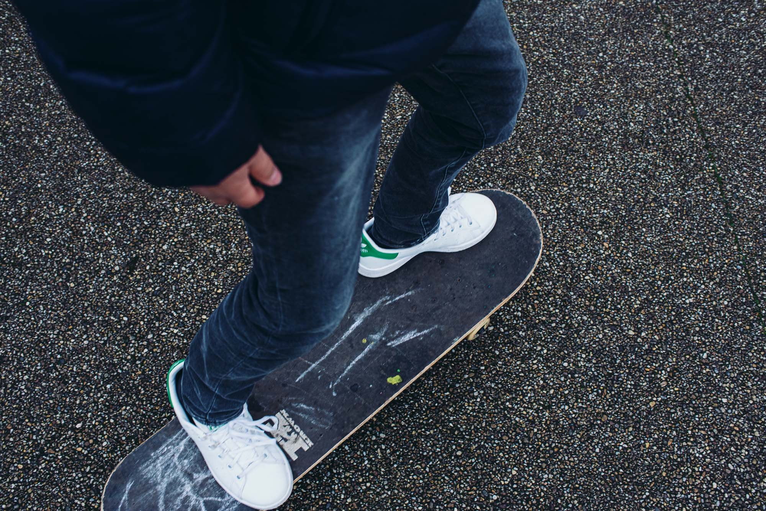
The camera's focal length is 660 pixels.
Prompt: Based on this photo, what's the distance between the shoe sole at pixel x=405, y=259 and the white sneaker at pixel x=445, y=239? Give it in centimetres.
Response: 7.3 cm

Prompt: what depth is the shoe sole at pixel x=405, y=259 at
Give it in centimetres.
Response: 106.7 cm

